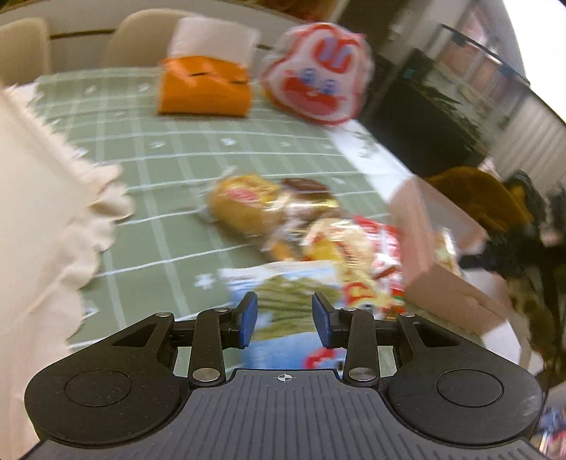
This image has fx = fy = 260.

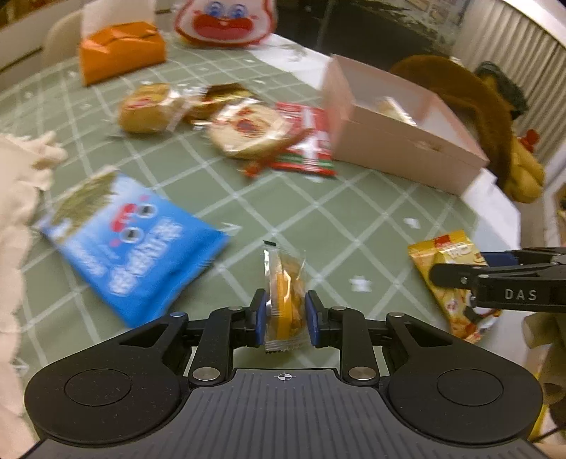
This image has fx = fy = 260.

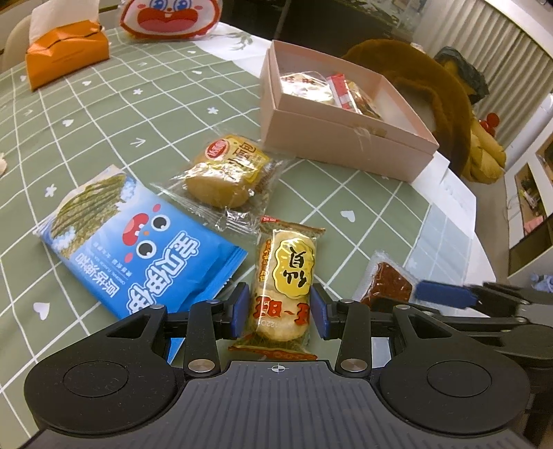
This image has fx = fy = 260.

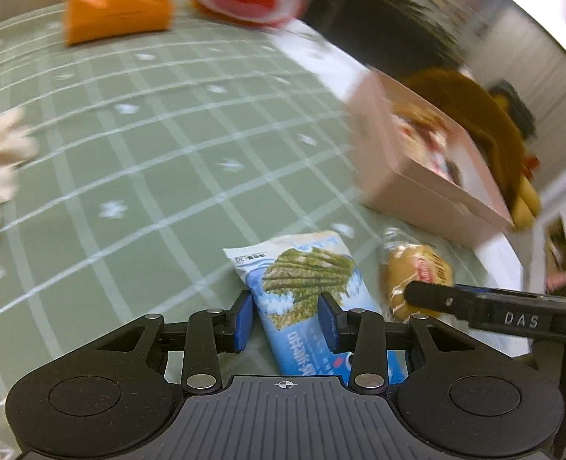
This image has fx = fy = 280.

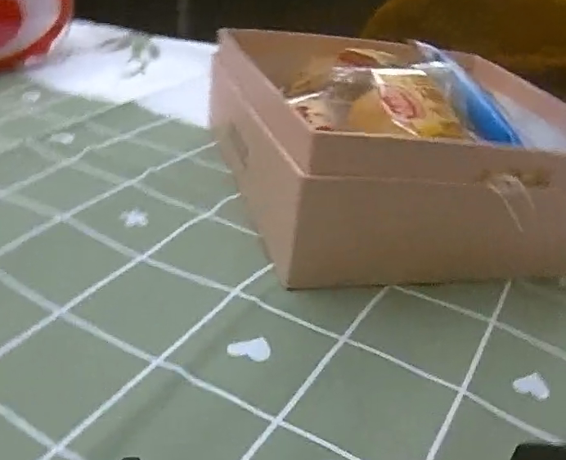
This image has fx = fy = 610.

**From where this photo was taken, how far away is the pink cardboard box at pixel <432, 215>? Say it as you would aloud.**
two hundred forty-eight millimetres

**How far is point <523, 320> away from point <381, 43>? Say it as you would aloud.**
two hundred thirty-nine millimetres

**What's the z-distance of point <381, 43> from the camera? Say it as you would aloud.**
four hundred eleven millimetres

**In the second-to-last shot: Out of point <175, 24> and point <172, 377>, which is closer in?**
point <172, 377>

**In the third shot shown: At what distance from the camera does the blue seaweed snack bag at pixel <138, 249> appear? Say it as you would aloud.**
one hundred forty-six millimetres

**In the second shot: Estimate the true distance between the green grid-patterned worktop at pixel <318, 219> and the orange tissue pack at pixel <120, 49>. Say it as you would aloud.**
four hundred nine millimetres

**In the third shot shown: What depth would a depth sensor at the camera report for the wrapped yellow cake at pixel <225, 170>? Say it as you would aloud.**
one hundred seventy-nine millimetres

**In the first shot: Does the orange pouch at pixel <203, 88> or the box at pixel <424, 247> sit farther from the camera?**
the orange pouch

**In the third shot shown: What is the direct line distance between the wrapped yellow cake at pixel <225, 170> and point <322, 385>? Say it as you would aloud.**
one hundred fifty-six millimetres

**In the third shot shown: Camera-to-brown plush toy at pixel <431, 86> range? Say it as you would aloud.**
five hundred forty-nine millimetres

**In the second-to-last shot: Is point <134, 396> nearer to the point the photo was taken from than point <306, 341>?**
yes

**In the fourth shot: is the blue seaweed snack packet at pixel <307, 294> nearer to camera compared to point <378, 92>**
yes

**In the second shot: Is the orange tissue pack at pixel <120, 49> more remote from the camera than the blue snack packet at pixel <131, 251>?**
yes

